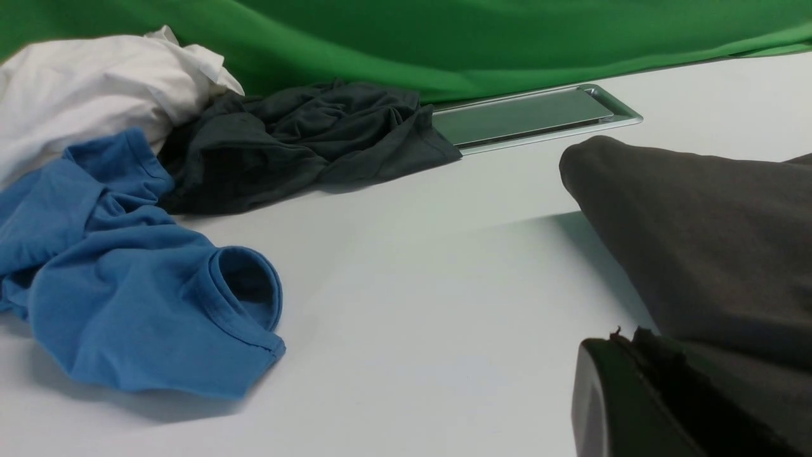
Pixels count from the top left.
Query: Give the depth of the dark grey garment located at [304, 145] relative to the camera. I need it in centimetres.
Result: 51.0 centimeters
Query: Give an estimate of the overall length of the dark grey garment located at [304, 145]. I need it in centimetres.
Result: 24.4 centimeters
Query: How far away from the viewer does the grey hatch located at [526, 117] sit, in centimetres?
Result: 59.0 centimeters
Query: Which is closer: the blue shirt located at [127, 292], the white cloth located at [96, 89]?
Result: The blue shirt
